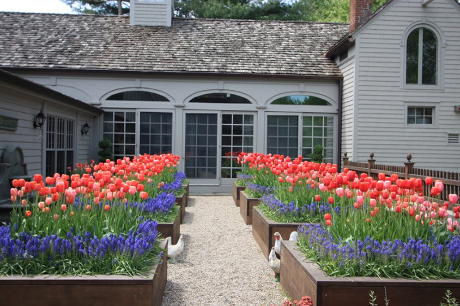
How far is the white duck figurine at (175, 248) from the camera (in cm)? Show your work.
Edges: (170, 236), (172, 263)
Real size ≈ 33.6 cm
Size in pixels = √((172 − 170)² + (263 − 236)²) = 27 px
Focal length ≈ 450 px
Distance from the camera = focal length × real size / size in pixels = 450 × 33.6 / 27 = 560.0 cm
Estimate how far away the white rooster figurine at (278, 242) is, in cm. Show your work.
Edges: (278, 232), (278, 255)
Real size ≈ 28.0 cm
Size in pixels = 255 − 232 = 23 px
Distance from the camera = focal length × real size / size in pixels = 450 × 28.0 / 23 = 547.8 cm
